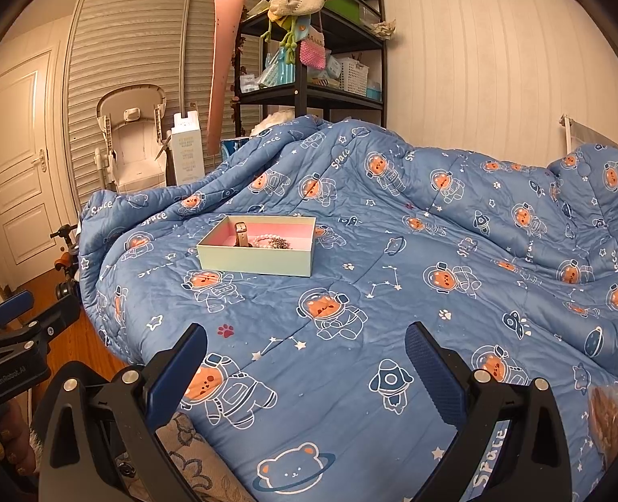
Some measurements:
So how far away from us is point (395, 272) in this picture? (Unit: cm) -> 42
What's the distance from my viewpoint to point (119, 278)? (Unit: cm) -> 37
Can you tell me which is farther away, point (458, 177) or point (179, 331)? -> point (458, 177)
